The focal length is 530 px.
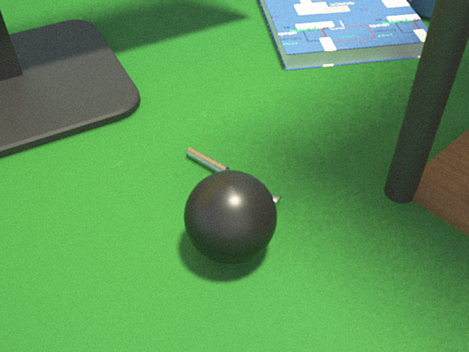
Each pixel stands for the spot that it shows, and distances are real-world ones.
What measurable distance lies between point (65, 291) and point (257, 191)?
131mm

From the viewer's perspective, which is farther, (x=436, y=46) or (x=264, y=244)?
(x=264, y=244)

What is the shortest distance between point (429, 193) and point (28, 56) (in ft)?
1.201

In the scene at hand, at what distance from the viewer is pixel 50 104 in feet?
1.420

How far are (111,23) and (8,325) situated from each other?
34.5 cm

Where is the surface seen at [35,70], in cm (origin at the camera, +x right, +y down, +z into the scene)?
(-17.7, -9.4, 46.9)

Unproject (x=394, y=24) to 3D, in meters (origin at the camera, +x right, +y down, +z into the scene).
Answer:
(0.153, -0.144, 0.503)

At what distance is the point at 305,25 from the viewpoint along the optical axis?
1.655 feet

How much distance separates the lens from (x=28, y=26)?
0.543 meters

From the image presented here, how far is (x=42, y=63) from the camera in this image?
0.476 metres

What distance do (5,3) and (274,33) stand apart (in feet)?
0.989

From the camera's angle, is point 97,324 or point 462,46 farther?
point 97,324

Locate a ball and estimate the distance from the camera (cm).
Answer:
(230,216), 29.3 cm

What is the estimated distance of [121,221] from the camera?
35.6 cm

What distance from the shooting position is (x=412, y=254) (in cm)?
33.5

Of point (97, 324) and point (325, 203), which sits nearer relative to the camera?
point (97, 324)

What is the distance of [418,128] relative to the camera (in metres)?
0.319

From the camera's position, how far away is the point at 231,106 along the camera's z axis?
0.444 m
